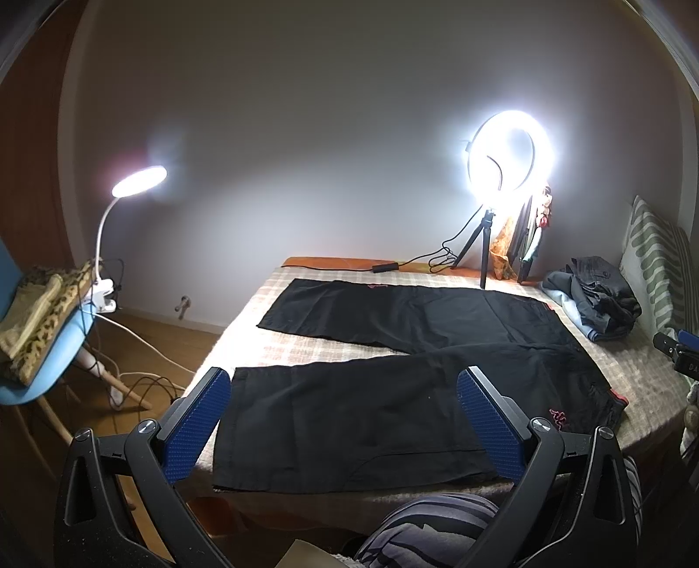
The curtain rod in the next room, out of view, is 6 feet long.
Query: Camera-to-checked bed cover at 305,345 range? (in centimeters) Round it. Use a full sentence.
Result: The checked bed cover at 305,345 lies at roughly 41cm from the camera.
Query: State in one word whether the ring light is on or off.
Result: On
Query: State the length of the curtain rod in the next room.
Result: 6 feet long
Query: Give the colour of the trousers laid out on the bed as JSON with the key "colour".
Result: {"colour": "black"}
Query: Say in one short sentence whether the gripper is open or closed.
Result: The gripper is open.
